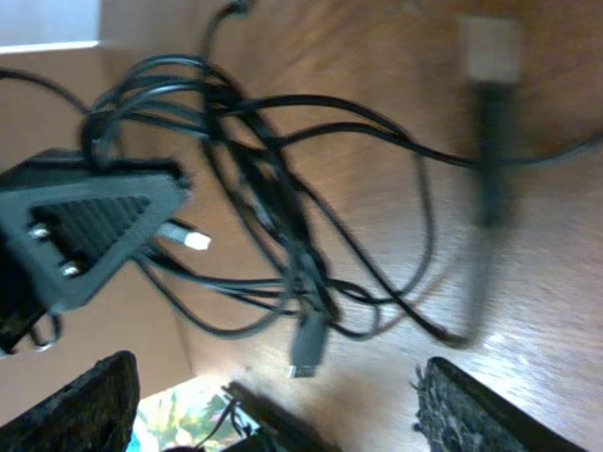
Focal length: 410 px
The spot at pixel (353,306) sits 0.29 m from the camera.
Relative to the camera, the spot at pixel (320,156) sits at a depth of 0.28 m.
The photo places the spot at pixel (368,143) at a depth of 0.24 m.
